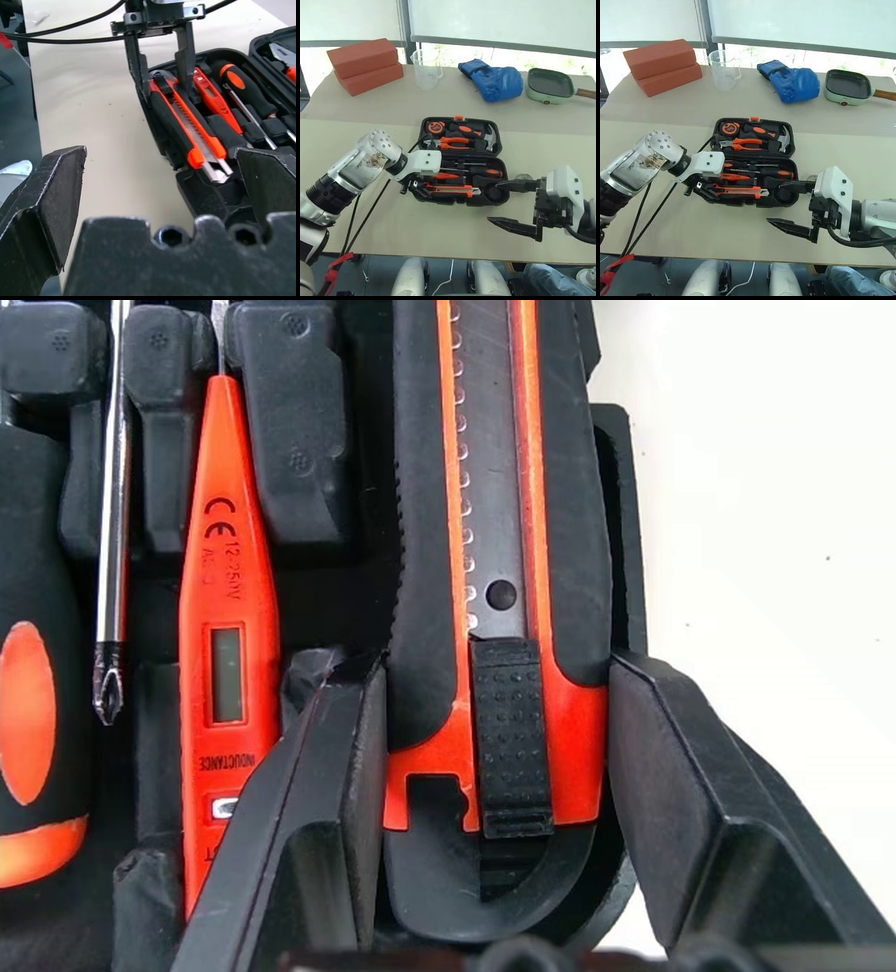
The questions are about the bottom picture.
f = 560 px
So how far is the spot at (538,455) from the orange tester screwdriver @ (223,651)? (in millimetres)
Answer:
roughly 67 mm
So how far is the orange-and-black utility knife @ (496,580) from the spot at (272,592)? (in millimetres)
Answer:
roughly 42 mm
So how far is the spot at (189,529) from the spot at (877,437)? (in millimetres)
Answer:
roughly 167 mm
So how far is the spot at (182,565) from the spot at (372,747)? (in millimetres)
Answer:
roughly 59 mm
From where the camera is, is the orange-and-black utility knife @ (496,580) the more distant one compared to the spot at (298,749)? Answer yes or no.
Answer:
yes
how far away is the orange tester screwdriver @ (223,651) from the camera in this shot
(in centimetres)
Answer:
roughly 9.9 cm
